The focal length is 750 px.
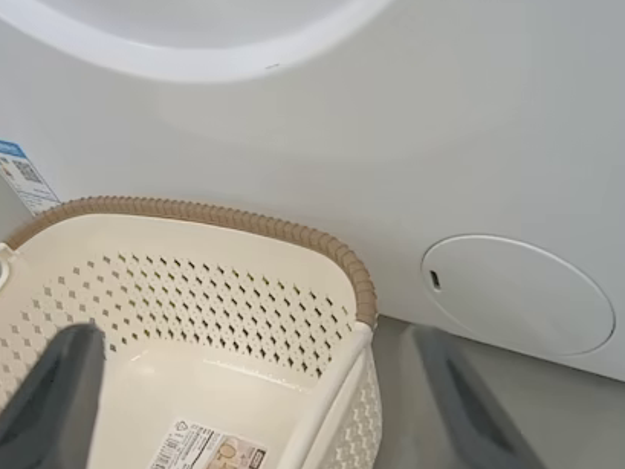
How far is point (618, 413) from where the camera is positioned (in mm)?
450

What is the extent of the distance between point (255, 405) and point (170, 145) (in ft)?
0.609

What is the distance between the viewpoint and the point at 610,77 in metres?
0.297

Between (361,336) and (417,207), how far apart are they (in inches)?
3.54

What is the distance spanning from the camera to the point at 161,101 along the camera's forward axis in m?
0.445

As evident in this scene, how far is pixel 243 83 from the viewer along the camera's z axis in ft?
1.302

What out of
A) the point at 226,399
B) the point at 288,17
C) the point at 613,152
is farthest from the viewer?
the point at 226,399

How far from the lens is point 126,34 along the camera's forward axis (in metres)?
0.438

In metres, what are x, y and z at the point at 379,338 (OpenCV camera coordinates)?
(0.044, 0.071, 0.514)

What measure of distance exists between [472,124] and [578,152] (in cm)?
4.5

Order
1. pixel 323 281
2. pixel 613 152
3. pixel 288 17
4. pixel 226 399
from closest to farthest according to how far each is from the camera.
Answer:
pixel 613 152, pixel 288 17, pixel 323 281, pixel 226 399

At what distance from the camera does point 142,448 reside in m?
0.514

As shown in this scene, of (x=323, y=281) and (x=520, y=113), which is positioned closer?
(x=520, y=113)

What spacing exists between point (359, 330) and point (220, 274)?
0.161 metres

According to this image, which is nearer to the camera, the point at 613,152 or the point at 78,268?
the point at 613,152

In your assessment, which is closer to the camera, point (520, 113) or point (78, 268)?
point (520, 113)

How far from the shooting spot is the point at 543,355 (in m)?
0.465

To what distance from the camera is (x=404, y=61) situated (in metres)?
0.337

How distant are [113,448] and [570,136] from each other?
1.210 ft

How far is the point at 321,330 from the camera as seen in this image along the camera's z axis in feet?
1.551

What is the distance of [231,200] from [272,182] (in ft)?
0.156

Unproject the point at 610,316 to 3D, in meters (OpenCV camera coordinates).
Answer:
(0.152, 0.043, 0.406)

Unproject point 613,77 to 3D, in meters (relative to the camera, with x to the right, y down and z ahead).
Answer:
(0.113, -0.059, 0.296)
